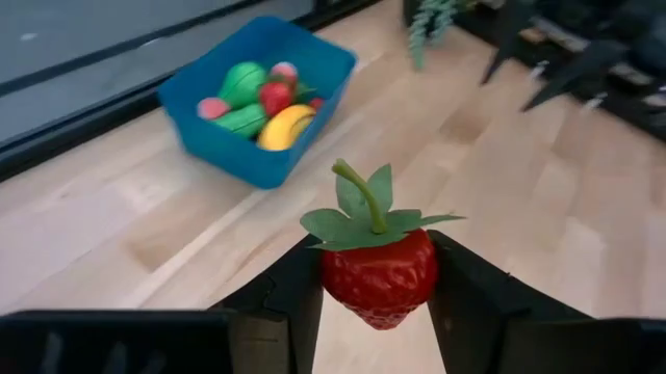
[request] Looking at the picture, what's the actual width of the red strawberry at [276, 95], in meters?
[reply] 0.033 m.
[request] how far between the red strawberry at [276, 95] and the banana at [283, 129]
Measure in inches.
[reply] 1.5 in.
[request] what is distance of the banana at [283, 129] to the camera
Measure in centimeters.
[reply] 33.0 cm.
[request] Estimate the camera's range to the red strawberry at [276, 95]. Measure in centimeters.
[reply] 33.6 cm.
